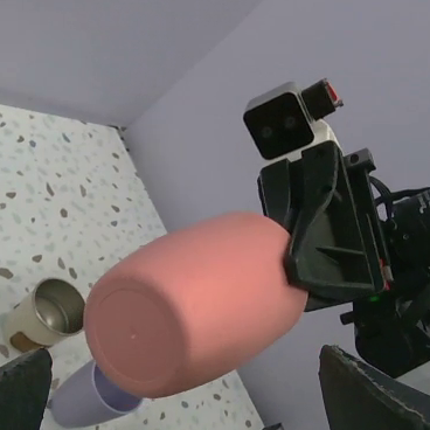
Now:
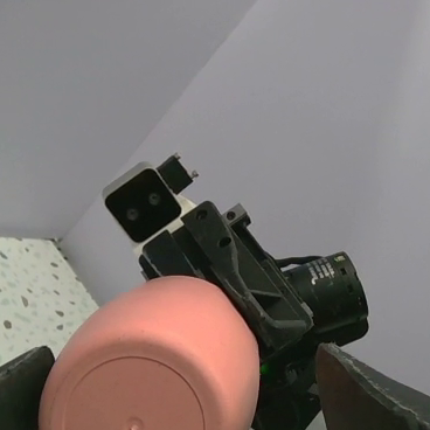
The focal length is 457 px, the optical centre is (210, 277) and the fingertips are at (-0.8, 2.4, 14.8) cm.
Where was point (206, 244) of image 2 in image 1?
[309, 186]
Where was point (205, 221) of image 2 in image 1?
[319, 161]
